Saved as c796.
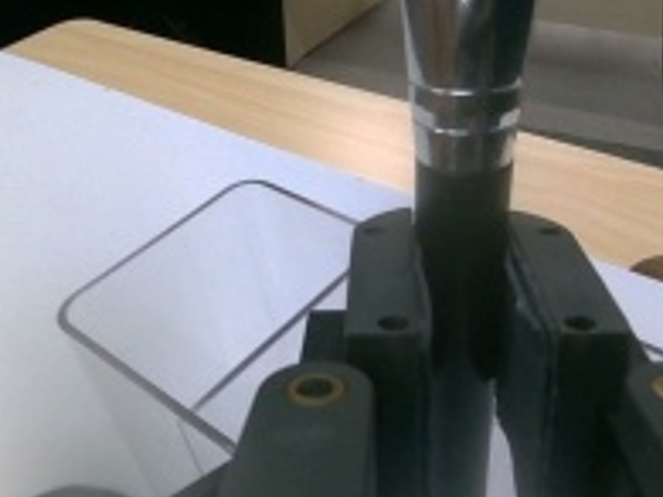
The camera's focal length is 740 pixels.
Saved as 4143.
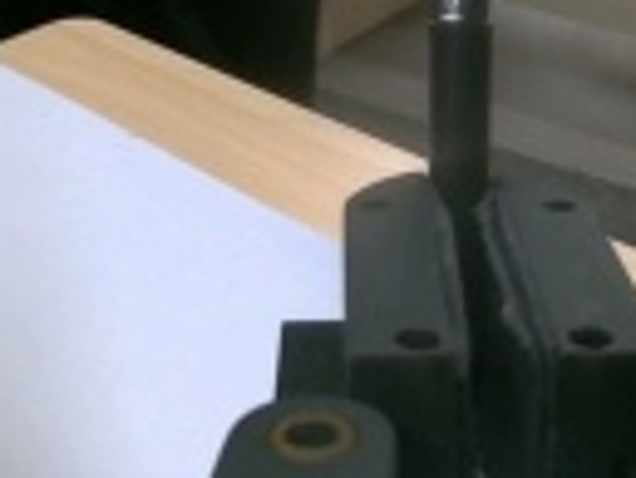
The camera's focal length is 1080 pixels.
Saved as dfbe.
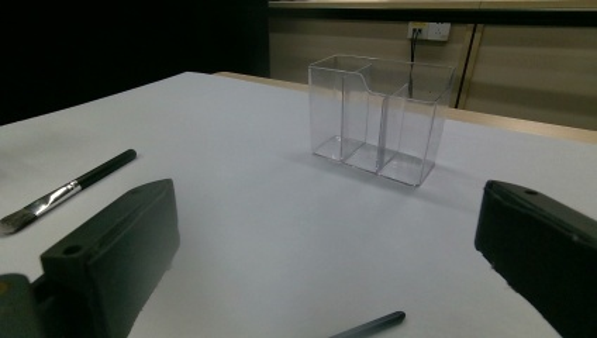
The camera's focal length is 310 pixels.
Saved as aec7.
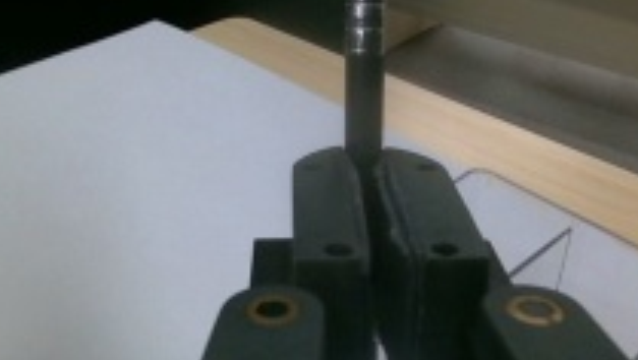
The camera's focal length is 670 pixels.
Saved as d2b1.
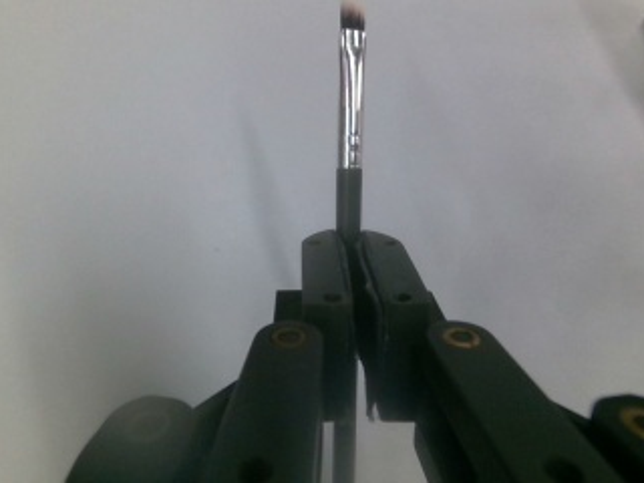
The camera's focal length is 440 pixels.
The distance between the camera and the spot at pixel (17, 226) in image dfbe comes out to 26.2 centimeters.
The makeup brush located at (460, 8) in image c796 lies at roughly 6.6 centimeters from the camera.
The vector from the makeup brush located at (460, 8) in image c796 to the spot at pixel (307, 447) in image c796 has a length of 4.1 centimeters.
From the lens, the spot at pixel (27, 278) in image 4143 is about 43.9 centimeters away.
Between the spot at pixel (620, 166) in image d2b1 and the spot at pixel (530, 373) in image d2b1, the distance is 9.7 centimeters.
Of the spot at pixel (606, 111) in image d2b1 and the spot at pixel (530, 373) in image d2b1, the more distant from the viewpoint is the spot at pixel (606, 111) in image d2b1.
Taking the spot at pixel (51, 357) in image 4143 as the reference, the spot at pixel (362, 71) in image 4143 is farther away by 164.8 centimeters.
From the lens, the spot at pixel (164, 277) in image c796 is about 18.2 centimeters away.
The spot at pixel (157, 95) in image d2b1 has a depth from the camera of 18.0 centimeters.
